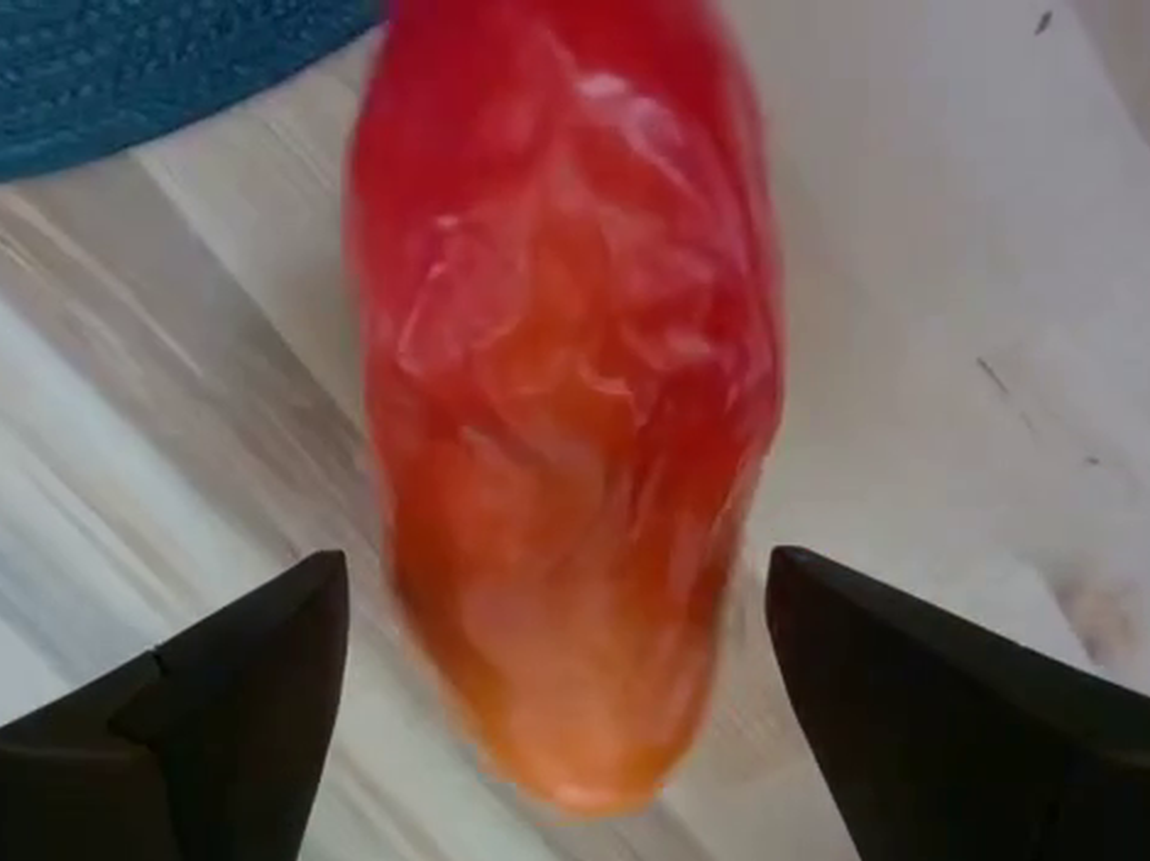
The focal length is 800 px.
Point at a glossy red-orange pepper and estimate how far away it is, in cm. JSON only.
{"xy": [561, 236], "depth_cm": 9.7}
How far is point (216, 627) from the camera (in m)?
0.081
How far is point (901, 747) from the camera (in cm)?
7.7
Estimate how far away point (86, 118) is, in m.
0.133
